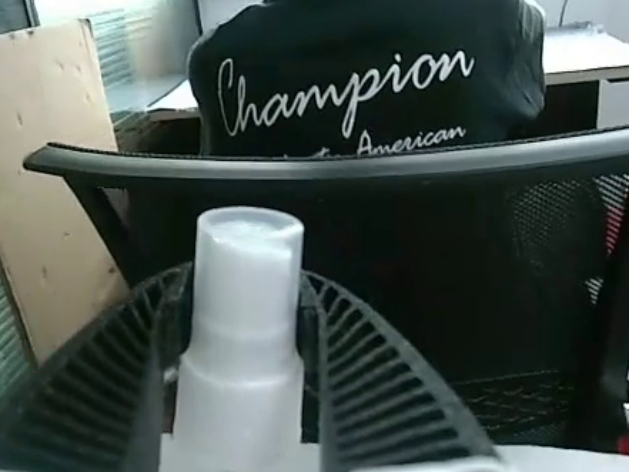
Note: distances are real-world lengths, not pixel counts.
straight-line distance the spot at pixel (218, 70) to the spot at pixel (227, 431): 24.7 in
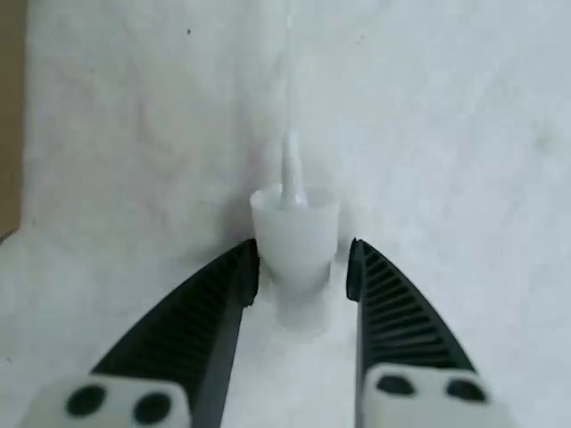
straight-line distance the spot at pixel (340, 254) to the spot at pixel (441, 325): 2.0 in
